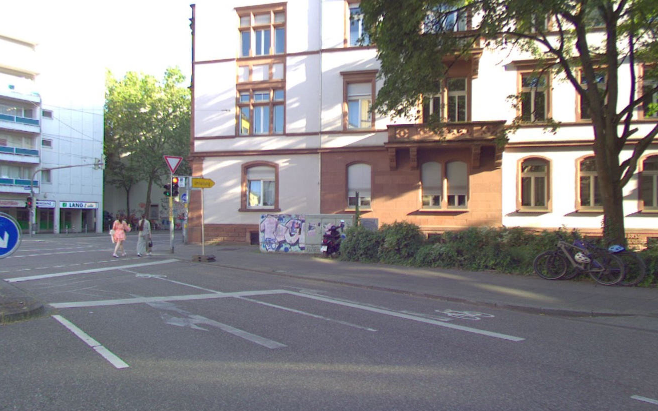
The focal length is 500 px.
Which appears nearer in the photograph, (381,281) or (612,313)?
(612,313)

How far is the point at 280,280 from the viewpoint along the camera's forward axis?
13.3m

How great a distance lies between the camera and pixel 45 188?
46171 mm

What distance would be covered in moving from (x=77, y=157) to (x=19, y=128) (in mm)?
6647

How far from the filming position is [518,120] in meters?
19.4

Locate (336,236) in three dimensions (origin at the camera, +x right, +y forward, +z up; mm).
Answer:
(253, 17738, -1082)

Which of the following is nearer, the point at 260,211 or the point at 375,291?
the point at 375,291

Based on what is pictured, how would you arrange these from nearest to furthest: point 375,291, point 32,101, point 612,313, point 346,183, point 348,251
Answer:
point 612,313 → point 375,291 → point 348,251 → point 346,183 → point 32,101

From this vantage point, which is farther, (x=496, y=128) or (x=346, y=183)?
(x=346, y=183)

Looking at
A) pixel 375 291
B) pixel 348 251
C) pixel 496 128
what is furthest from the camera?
pixel 496 128

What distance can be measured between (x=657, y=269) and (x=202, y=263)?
520 inches

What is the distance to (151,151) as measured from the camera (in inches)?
2613

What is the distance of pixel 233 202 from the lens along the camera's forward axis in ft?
85.3

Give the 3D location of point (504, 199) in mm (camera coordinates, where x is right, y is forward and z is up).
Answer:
(7932, 23398, 270)

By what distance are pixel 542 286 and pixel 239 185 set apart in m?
17.5

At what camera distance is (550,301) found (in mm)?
9795

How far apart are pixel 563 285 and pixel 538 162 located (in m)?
12.9

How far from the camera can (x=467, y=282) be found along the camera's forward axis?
12.4 m

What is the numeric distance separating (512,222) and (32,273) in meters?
19.4

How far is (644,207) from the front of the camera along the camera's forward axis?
2252 centimetres

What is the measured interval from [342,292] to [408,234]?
5670 millimetres

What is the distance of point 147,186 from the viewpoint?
218 ft

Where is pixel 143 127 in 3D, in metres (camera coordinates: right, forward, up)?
(-25.38, 66.60, 10.46)
